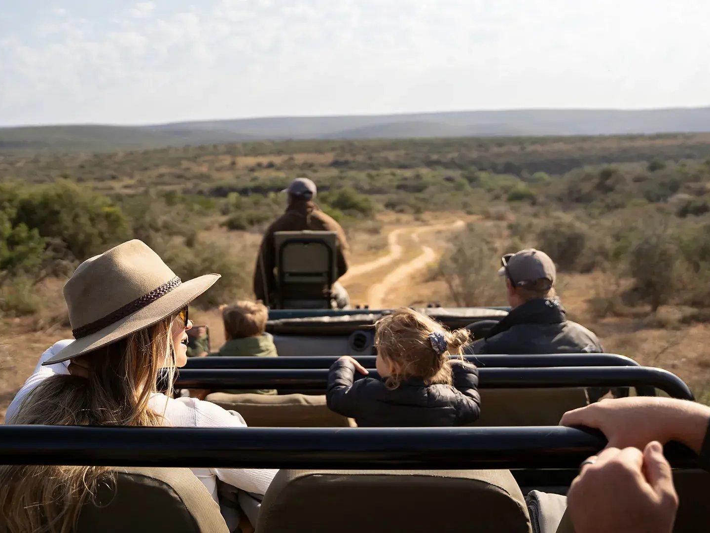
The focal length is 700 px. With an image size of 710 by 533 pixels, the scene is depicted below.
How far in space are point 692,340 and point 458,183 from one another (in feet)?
117

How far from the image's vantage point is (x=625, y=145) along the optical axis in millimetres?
76874

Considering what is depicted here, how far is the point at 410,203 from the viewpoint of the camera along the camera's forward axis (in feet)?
105

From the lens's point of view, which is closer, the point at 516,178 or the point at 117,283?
the point at 117,283

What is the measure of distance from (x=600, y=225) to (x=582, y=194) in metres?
14.0

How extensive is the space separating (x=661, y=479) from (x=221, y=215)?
1005 inches

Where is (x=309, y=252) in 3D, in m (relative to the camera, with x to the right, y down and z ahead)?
(-0.44, -0.14, 6.79)

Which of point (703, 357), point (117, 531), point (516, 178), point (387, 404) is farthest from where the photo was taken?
point (516, 178)

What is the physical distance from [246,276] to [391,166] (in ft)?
187

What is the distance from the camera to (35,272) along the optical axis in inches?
451

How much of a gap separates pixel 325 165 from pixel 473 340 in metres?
66.9

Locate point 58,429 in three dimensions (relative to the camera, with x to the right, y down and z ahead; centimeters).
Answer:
(-55, 30, 130)

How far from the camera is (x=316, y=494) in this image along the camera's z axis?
1422 millimetres

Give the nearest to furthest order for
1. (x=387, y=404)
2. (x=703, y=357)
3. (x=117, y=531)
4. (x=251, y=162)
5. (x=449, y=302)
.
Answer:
(x=117, y=531) < (x=387, y=404) < (x=703, y=357) < (x=449, y=302) < (x=251, y=162)

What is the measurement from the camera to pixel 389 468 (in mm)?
1274

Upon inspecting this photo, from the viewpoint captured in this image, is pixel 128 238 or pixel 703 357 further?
pixel 128 238

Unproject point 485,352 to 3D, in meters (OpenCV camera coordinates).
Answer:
(0.68, 0.44, 3.63)

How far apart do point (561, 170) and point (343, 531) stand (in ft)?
208

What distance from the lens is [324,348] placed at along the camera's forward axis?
178 inches

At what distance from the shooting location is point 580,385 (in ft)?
7.20

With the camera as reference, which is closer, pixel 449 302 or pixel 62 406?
pixel 62 406

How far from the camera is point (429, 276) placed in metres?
14.3

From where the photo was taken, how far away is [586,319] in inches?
420
